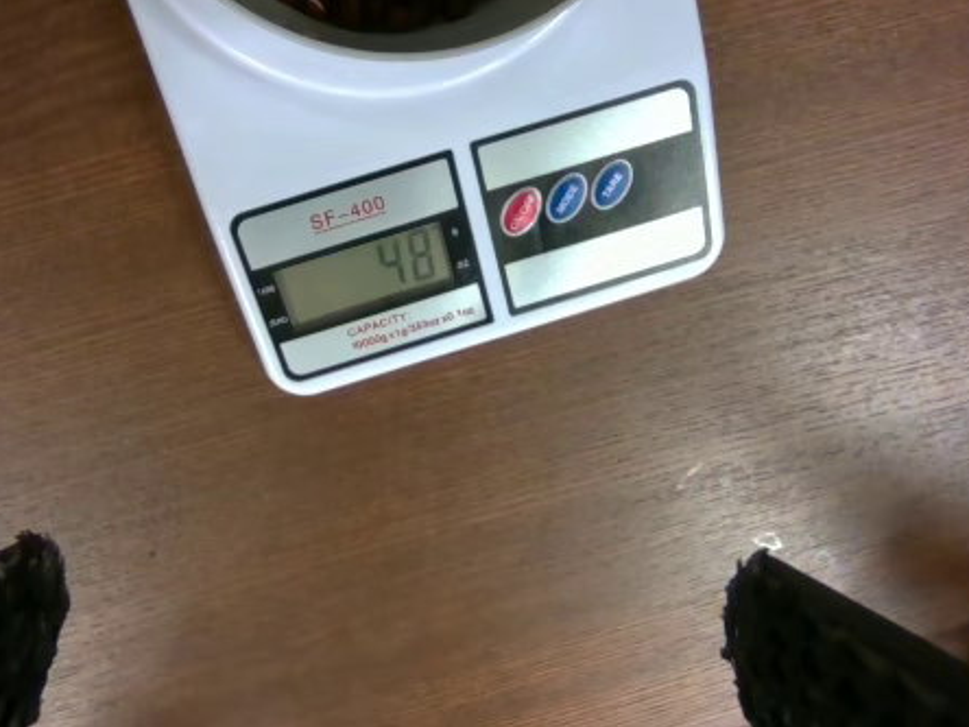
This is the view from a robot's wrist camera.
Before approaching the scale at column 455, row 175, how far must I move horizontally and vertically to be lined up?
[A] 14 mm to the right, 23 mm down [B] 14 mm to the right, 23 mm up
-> B
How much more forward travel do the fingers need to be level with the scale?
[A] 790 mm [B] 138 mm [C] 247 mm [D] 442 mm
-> B
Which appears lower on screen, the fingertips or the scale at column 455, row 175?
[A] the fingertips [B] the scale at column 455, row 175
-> A
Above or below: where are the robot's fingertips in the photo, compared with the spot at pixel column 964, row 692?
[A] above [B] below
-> A
